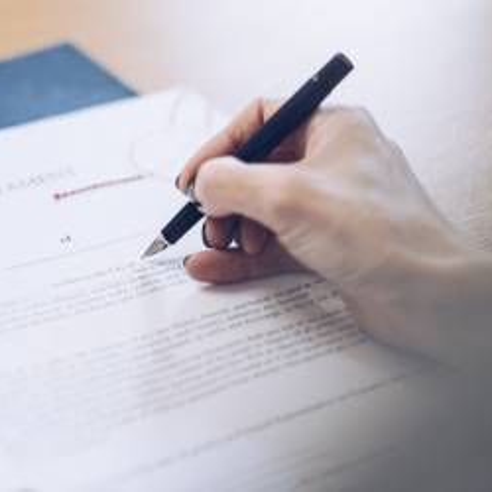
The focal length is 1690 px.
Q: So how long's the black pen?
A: 12.3 cm
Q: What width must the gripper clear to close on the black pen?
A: 1.1 cm
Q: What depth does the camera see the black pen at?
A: 73.1 cm
